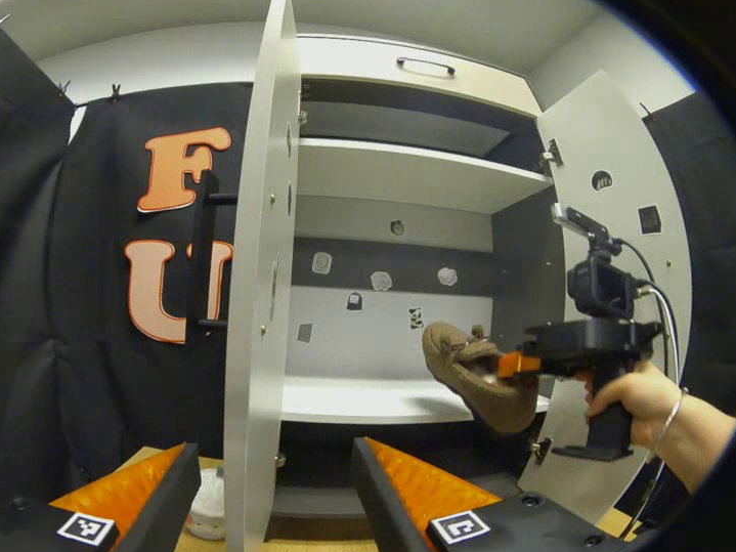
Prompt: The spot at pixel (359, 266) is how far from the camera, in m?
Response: The depth is 0.757 m.

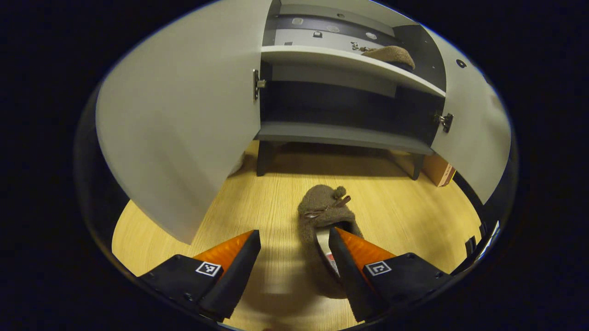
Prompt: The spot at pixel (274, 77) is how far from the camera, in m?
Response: The depth is 0.434 m.

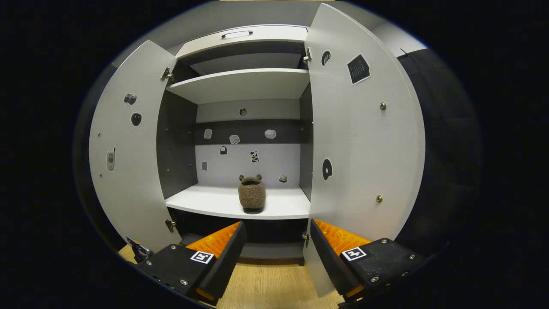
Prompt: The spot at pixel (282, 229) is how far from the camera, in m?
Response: The depth is 0.505 m.

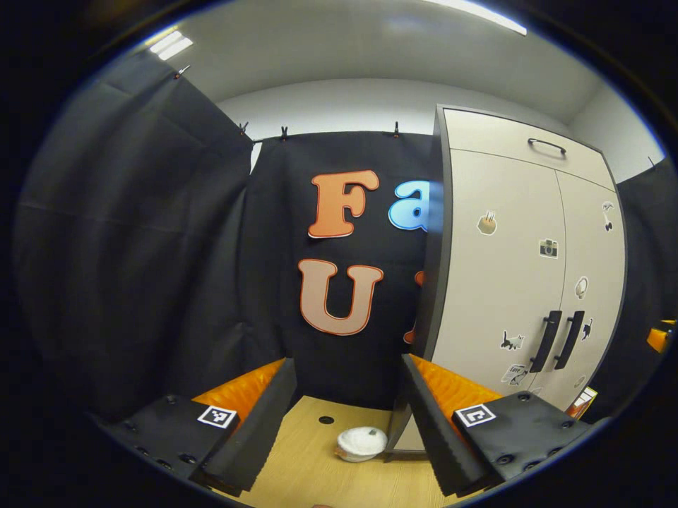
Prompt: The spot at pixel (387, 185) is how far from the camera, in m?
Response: The depth is 0.821 m.

